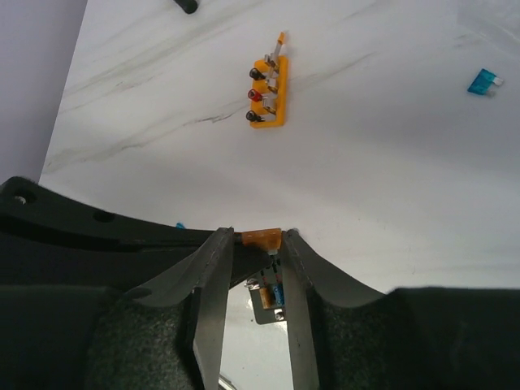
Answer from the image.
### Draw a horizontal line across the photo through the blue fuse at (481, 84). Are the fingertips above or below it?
In the photo, the fingertips are below the blue fuse at (481, 84).

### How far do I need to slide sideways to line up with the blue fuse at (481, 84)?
For the blue fuse at (481, 84): 18.1 centimeters right.

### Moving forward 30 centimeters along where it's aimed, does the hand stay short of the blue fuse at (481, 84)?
No.

